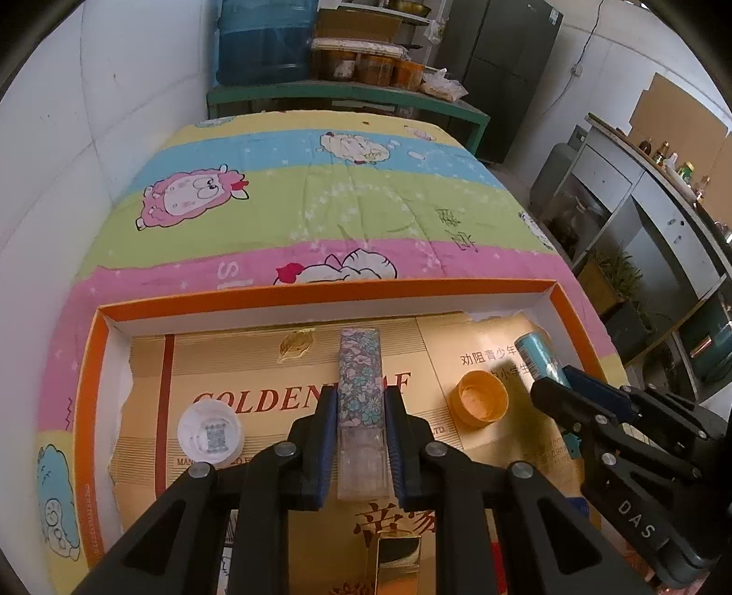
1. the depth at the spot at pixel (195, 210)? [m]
0.209
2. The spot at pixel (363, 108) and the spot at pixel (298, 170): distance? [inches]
49.0
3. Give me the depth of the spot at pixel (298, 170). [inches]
10.5
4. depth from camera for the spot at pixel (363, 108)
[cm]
119.9
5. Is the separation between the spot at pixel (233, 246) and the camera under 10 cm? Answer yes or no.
no
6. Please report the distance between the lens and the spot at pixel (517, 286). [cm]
17.3
